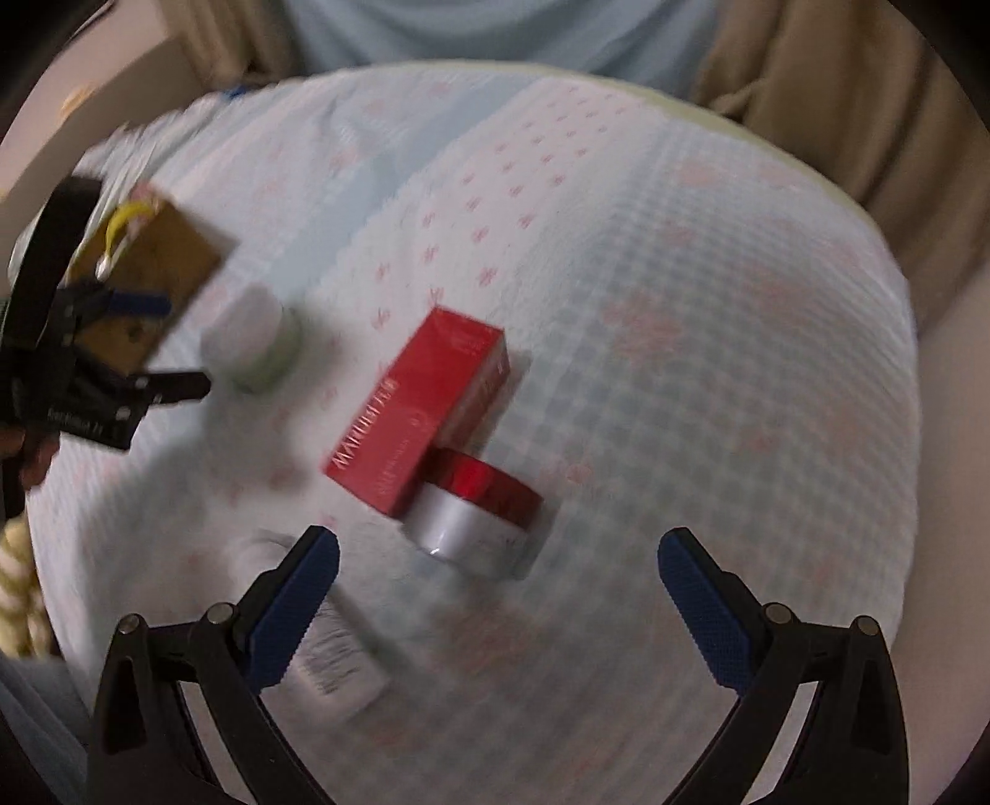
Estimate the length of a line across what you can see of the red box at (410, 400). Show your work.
True size ≈ 5.2 cm
Opposite edges: (381, 379), (465, 439)
Size in pixels = √((465 - 381)² + (439 - 379)²) = 103 px
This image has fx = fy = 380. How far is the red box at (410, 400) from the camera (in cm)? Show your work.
Distance from the camera = focal length · true size / size in pixels = 380 · 5.2 / 103 = 19.2 cm
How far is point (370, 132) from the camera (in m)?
0.359
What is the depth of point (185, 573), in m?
0.187
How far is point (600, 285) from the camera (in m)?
0.238
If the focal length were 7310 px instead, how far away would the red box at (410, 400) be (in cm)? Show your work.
Distance from the camera = focal length · true size / size in pixels = 7310 · 5.2 / 103 = 369.0 cm
